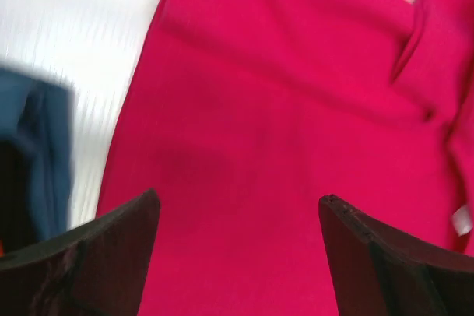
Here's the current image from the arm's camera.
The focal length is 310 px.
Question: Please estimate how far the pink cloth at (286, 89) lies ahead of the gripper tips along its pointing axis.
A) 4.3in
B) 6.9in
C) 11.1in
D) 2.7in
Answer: A)

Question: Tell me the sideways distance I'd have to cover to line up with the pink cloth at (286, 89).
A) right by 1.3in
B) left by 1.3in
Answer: A)

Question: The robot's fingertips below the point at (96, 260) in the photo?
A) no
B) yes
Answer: A)

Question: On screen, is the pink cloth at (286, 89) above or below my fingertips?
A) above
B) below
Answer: A)

